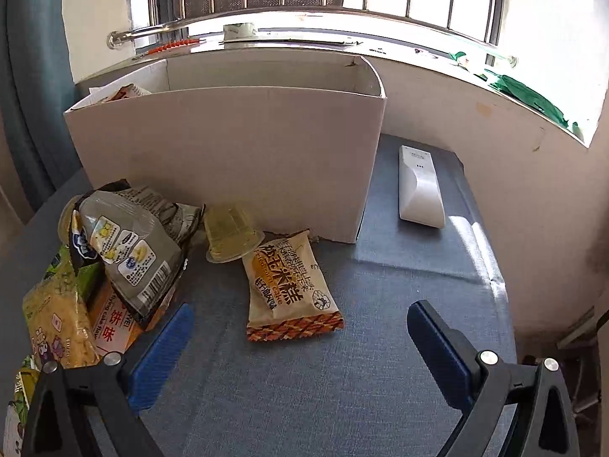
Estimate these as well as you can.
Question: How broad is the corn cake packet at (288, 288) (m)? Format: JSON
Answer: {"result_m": 0.051}

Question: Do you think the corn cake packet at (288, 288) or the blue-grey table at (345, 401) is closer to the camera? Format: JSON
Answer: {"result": "blue-grey table"}

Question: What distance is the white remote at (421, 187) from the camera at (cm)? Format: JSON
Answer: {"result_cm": 22.5}

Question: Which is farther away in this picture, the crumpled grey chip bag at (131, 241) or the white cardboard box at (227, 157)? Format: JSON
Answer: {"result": "white cardboard box"}

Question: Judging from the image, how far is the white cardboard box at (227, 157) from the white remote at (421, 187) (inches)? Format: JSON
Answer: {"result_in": 6.9}

